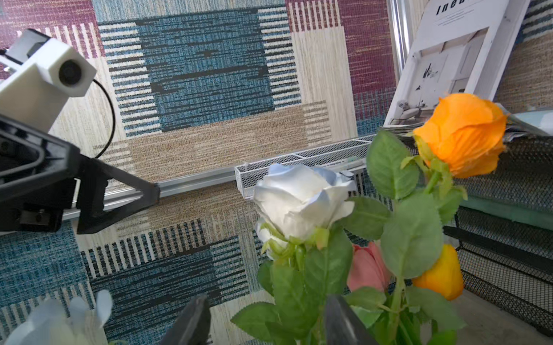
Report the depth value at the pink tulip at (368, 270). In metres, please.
0.210 m from the camera.

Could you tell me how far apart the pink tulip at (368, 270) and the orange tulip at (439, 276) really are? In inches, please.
Straight line: 2.0 in.

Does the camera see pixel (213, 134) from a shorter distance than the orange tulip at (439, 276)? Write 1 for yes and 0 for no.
0

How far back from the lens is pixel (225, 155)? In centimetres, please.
It's about 55.8 cm away.

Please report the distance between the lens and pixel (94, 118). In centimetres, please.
47.7 cm.

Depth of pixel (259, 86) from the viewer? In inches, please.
Looks like 22.2 in.

